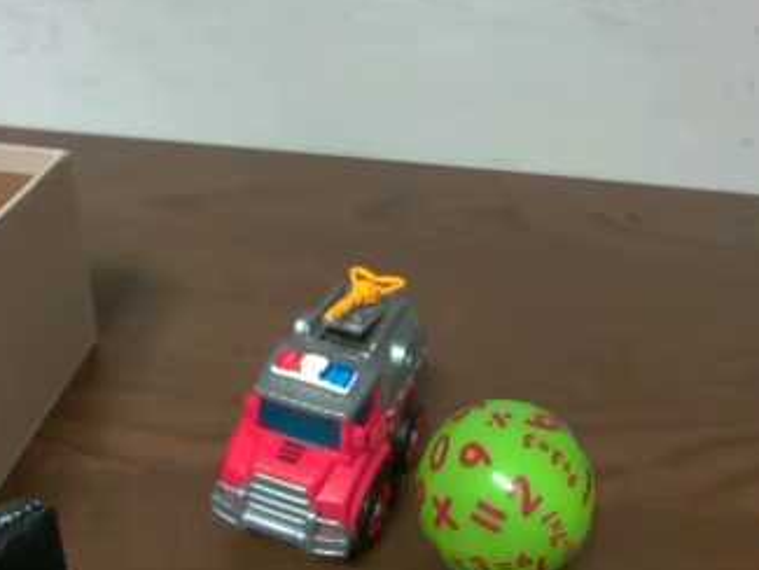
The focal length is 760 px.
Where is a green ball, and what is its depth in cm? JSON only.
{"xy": [503, 468], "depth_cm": 25.2}
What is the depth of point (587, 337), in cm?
42.2
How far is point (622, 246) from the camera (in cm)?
51.9
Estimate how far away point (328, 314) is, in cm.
28.1
